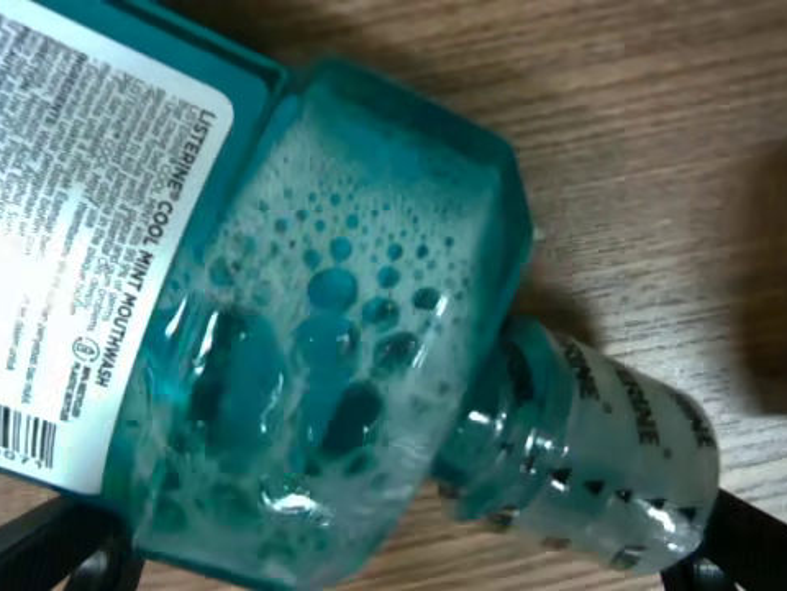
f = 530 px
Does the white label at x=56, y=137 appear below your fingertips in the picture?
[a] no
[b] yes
a
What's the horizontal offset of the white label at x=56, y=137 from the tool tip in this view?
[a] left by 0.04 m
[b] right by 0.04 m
a
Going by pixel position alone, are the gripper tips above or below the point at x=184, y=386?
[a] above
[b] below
b
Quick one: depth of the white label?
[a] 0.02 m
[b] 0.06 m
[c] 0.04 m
b
